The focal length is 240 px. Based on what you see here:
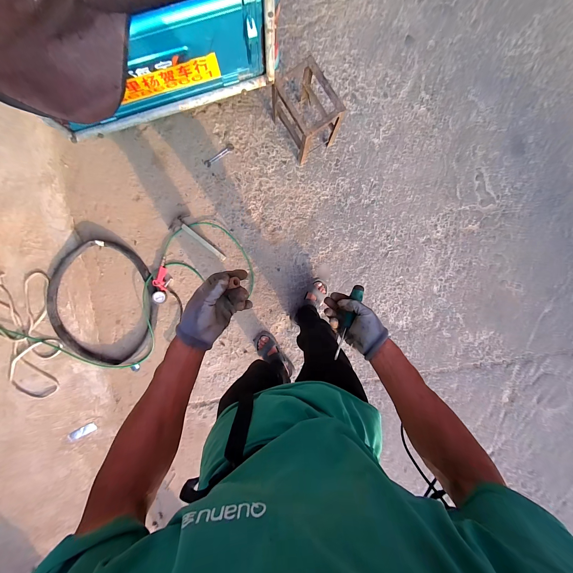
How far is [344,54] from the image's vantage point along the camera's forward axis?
4.204 feet

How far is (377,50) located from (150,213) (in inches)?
58.35

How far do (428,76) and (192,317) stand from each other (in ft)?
5.693

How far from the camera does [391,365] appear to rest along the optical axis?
46.0cm

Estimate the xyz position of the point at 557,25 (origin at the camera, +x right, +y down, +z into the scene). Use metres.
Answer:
(1.438, -1.387, 1.297)

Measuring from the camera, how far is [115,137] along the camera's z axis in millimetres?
1296

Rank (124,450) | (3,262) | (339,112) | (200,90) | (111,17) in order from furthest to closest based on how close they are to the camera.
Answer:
(3,262)
(339,112)
(200,90)
(111,17)
(124,450)

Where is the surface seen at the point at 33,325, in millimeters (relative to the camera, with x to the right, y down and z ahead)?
(-1263, 195, 1218)

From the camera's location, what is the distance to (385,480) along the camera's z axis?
0.873 feet

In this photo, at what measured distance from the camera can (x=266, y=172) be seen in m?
1.308

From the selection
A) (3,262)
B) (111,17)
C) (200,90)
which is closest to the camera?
(111,17)

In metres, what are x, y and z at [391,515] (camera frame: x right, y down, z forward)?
(0.097, 0.212, 0.226)

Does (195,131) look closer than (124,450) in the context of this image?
No

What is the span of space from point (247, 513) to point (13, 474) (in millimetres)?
1809

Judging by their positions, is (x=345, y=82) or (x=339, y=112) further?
(x=345, y=82)

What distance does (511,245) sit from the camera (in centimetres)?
136.2

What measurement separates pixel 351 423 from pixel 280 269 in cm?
93.2

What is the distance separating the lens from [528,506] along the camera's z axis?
28.2 centimetres

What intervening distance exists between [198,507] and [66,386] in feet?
4.943

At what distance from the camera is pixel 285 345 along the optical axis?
53.93 inches

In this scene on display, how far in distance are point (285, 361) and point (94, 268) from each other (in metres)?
1.153

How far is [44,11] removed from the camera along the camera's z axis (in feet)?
1.950
